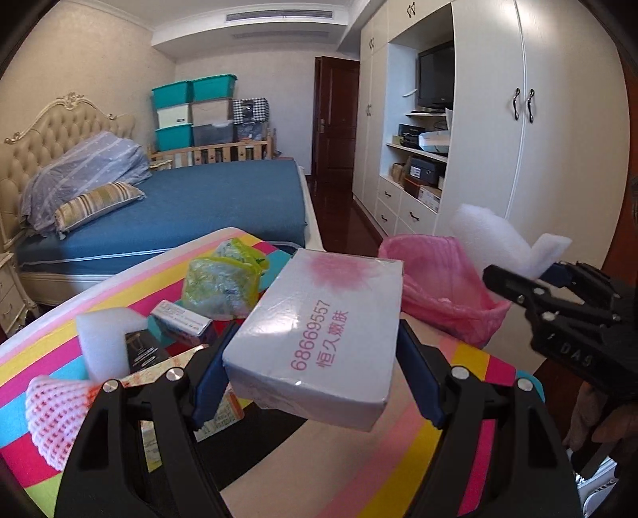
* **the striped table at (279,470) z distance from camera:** 129 mm
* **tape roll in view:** No
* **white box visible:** Yes
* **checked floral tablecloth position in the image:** Checked floral tablecloth not found
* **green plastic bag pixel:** (223,279)
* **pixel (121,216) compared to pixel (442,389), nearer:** Pixel (442,389)
